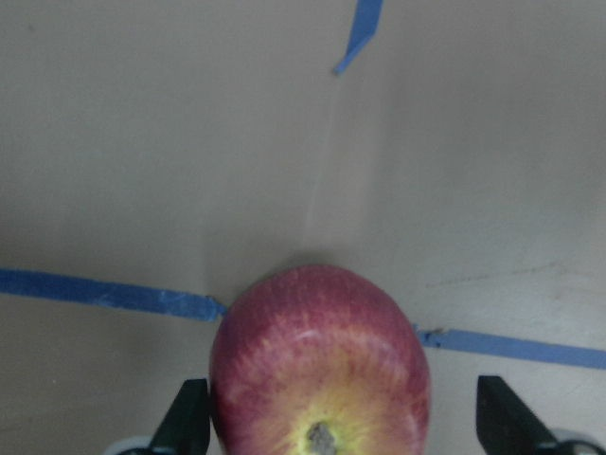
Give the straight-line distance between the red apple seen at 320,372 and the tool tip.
40 millimetres
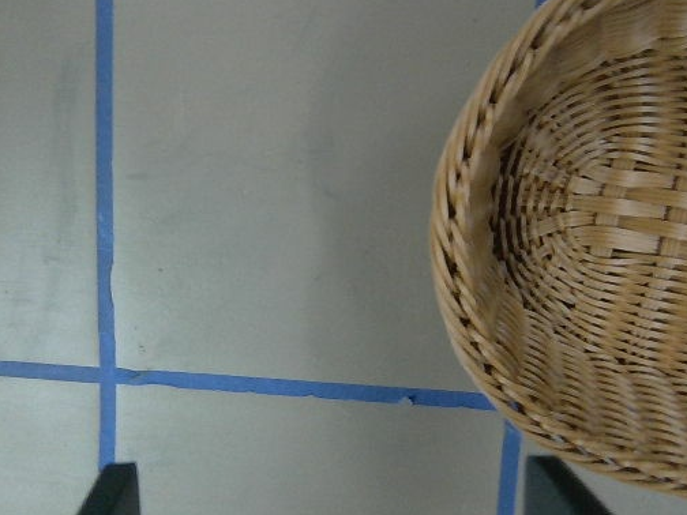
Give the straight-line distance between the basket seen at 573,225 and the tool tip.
229 millimetres
